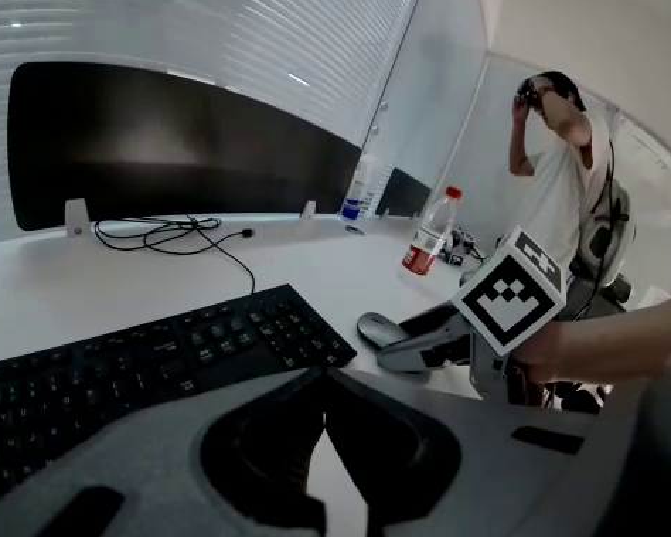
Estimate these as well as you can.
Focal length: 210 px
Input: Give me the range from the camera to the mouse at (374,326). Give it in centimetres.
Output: ~27.4 centimetres
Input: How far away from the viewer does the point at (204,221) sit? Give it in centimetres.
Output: ~35.5 centimetres
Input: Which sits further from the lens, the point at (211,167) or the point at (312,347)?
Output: The point at (211,167)
